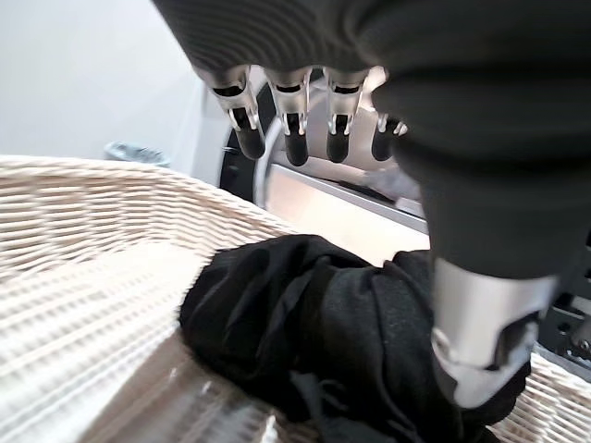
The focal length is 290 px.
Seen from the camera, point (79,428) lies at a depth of 10.6 centimeters.
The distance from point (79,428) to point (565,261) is 16.3 centimeters.
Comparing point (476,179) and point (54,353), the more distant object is point (54,353).
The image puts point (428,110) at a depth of 5.6 centimeters.
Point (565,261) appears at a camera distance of 6.1 centimeters.
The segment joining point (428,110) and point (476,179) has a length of 1.6 centimeters.
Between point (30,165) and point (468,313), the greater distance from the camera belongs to point (30,165).
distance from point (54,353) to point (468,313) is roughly 16.8 centimeters
